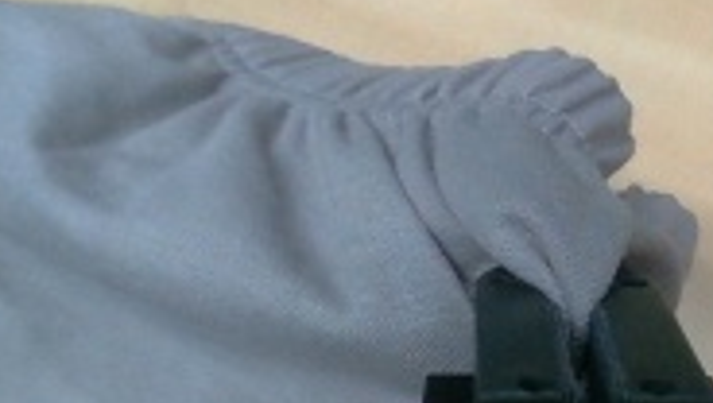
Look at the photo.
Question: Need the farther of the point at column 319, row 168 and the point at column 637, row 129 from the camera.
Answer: The point at column 637, row 129

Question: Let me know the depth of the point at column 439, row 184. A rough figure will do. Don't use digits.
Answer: Ten centimetres

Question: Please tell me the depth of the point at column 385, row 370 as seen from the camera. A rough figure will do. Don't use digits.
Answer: Eleven centimetres

